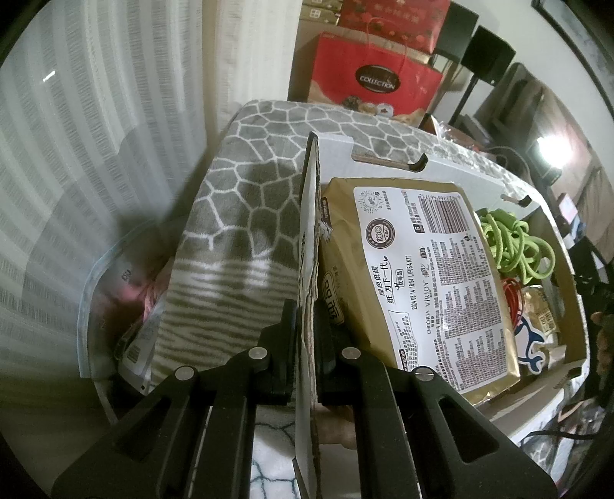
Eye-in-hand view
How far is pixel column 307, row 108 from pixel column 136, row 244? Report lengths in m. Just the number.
0.34
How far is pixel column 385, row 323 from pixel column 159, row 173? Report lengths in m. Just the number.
0.38
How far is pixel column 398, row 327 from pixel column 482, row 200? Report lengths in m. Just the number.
0.15
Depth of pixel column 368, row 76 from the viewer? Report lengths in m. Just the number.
0.45
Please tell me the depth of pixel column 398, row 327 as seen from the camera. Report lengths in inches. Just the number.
4
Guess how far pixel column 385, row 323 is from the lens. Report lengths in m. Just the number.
0.09
